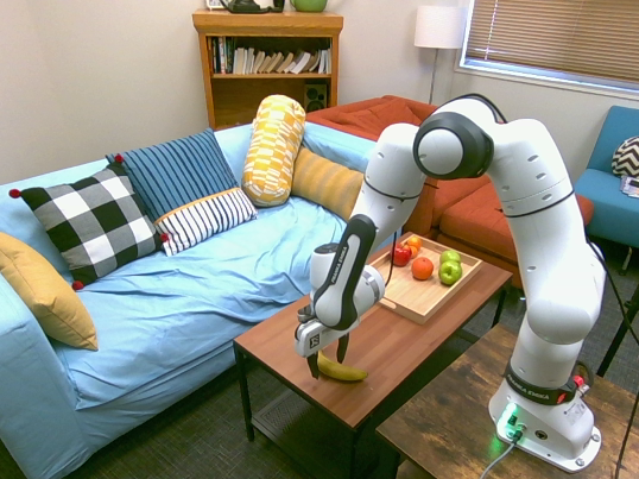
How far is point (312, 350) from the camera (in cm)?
111.7
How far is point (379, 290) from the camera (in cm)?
102.2
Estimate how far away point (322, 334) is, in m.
1.12
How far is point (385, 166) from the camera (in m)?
0.84
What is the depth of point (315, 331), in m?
1.10
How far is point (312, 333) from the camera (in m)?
1.10
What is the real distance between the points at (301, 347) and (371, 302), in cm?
21.3
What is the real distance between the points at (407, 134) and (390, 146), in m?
0.04
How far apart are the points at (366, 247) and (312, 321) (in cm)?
29.0
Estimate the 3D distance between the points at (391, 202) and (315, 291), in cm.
30.4
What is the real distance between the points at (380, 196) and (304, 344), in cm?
40.2
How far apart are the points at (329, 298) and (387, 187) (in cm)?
25.0
